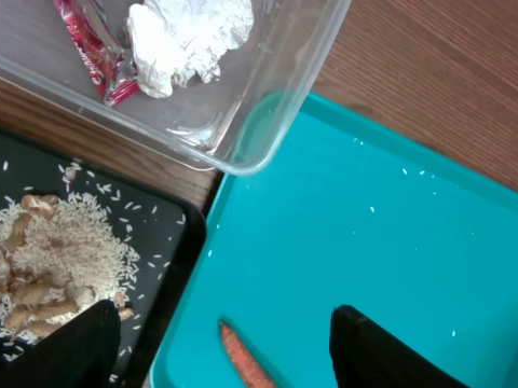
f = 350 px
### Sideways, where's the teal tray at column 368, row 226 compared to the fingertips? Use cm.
right: 13.5 cm

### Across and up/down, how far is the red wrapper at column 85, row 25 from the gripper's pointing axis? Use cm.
left: 9.3 cm and up: 7.2 cm

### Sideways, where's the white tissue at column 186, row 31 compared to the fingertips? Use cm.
left: 2.8 cm

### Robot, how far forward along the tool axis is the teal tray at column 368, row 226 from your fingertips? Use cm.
~21.5 cm

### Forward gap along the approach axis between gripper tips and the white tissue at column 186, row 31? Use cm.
~20.1 cm

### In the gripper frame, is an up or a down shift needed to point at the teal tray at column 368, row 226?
down

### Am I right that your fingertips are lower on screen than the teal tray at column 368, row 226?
yes

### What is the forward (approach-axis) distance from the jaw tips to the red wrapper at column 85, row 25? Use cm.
~18.4 cm

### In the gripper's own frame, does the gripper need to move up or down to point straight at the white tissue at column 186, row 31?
up

